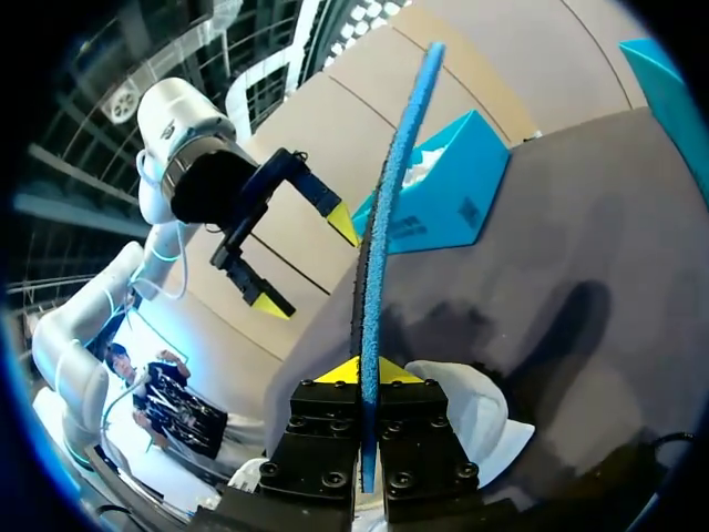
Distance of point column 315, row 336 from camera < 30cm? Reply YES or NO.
NO
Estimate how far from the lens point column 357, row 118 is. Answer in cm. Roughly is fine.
around 163cm
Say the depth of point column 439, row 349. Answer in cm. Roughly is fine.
around 29cm
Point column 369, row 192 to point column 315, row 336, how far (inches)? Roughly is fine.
around 56in
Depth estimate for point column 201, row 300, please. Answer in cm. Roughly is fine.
around 154cm
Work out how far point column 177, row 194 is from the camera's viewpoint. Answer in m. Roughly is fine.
around 0.11m
